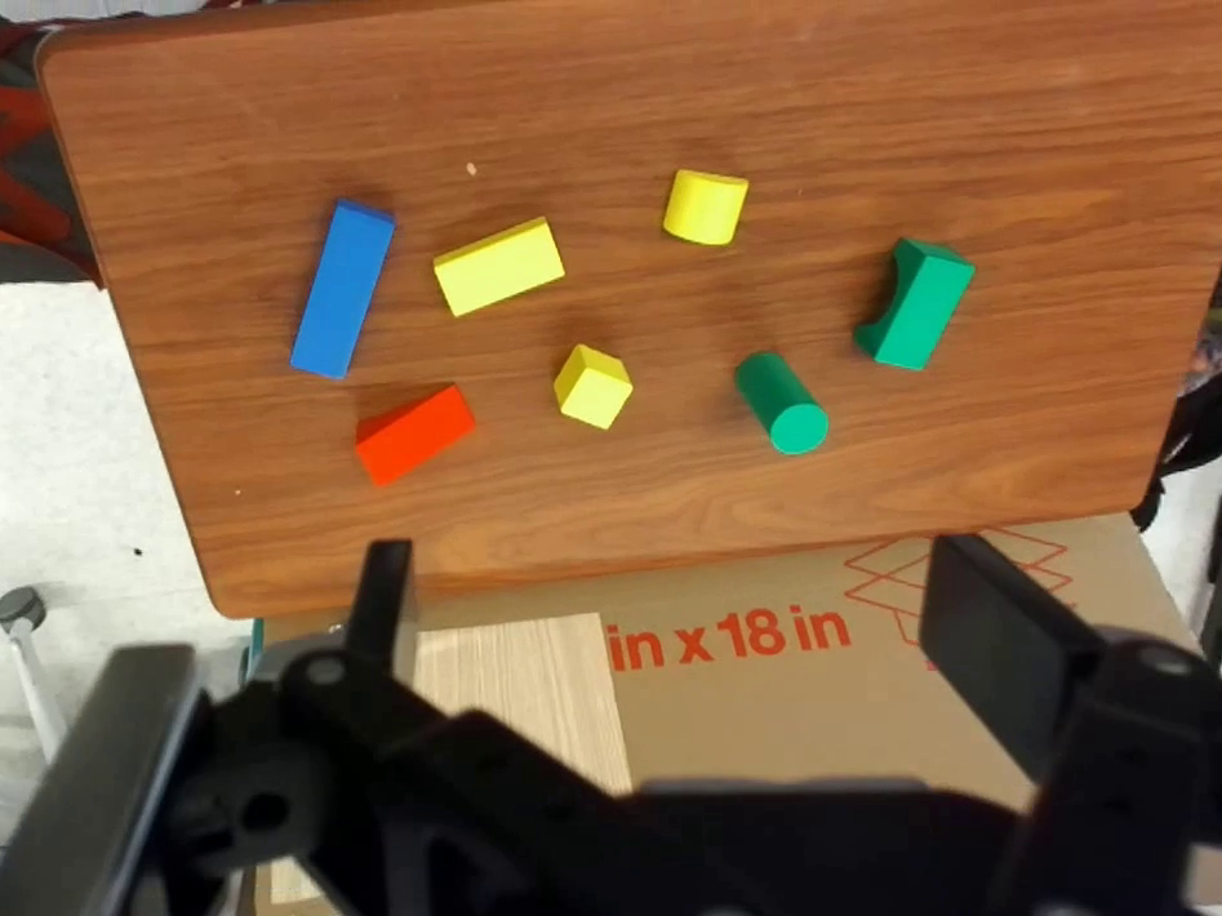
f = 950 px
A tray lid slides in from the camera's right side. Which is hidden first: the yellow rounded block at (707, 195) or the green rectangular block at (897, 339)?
the green rectangular block
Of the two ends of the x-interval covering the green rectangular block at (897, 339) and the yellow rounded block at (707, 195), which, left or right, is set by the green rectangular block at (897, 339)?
right
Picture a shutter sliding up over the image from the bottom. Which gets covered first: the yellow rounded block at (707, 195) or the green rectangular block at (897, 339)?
the green rectangular block
